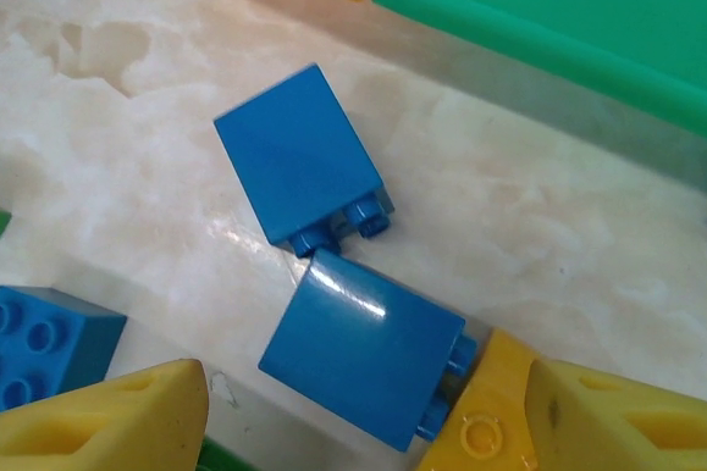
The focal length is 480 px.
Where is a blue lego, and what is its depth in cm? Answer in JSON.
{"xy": [310, 179], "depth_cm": 11.9}
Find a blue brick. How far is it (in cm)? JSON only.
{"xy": [44, 343], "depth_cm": 13.4}
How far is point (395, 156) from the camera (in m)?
0.15
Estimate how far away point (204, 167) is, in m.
0.16
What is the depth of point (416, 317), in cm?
10.8
